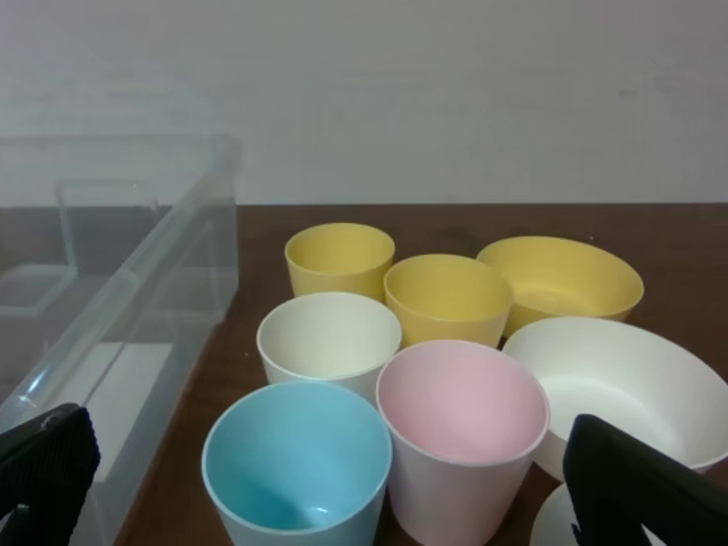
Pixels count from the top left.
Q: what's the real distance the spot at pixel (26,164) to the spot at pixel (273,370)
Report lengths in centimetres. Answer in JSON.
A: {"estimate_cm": 33.8}
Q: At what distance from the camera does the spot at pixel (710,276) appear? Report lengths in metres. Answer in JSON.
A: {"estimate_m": 0.474}
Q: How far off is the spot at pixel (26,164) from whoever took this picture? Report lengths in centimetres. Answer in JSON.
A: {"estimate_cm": 41.0}
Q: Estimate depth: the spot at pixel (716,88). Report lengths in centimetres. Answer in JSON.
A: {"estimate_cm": 55.4}
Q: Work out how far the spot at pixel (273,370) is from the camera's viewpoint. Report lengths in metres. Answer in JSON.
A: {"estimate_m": 0.242}
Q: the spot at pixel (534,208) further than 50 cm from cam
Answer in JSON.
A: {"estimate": true}
